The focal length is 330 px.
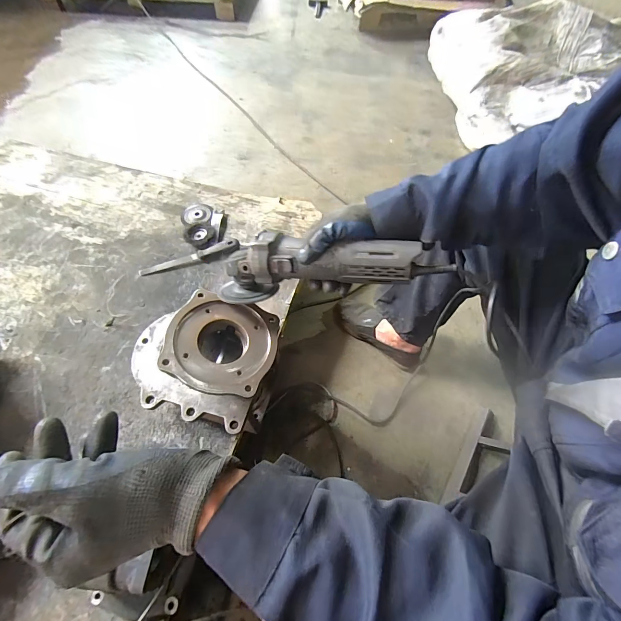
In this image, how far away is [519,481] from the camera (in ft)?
1.211

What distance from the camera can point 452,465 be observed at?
28.80 inches

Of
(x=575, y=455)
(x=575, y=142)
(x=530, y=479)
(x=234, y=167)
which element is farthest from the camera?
(x=234, y=167)

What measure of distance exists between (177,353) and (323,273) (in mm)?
233

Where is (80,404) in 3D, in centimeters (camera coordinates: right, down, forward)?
(-48.2, 19.8, 68.9)

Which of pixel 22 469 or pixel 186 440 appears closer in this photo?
pixel 22 469

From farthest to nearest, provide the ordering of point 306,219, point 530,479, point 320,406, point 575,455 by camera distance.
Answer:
1. point 306,219
2. point 320,406
3. point 530,479
4. point 575,455

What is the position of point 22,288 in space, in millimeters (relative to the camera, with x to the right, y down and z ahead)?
(-736, -57, 839)

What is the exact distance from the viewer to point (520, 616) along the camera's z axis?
19.5 centimetres

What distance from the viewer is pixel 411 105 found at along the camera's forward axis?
1594 millimetres

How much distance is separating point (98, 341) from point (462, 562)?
0.808 meters

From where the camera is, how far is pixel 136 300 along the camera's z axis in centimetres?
81.7

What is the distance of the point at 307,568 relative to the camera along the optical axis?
0.197m

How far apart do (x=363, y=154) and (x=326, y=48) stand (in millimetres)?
1186

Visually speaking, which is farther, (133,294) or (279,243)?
(133,294)

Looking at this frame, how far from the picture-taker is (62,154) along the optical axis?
1.166m

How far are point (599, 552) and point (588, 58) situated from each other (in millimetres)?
1910

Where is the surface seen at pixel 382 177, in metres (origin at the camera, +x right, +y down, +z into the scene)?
(0.277, -0.512, 1.267)

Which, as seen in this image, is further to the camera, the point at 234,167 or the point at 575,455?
the point at 234,167

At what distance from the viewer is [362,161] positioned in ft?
4.317

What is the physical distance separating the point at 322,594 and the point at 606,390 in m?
0.225

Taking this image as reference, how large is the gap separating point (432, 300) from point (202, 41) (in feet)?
7.732

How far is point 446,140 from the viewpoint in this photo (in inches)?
55.95
